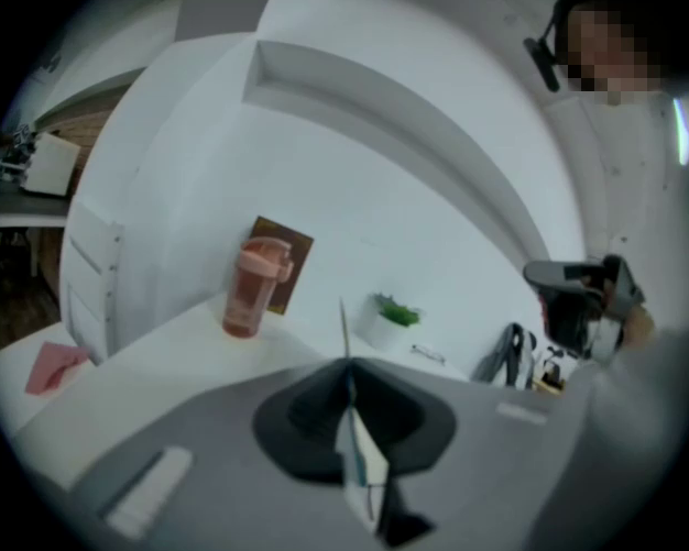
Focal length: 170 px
Checking: how far is the point at (430,198) from my camera right now? -> 0.515m
Work out how far the point at (349,222) is from the camera's viewpoint. -> 0.473m
Compute the depth of the point at (450,207) in camera coordinates. -> 0.537m
Is it more than 0.35m from the camera to the point at (226,353)? Return a boolean. -> false
Along the viewing direction, how far away is the point at (293,255)? -> 0.405m
Estimate the camera's range to the point at (265,284). -> 0.254m
Compute the norm of the vector from the point at (265,284) to the point at (226,353). -> 0.128m
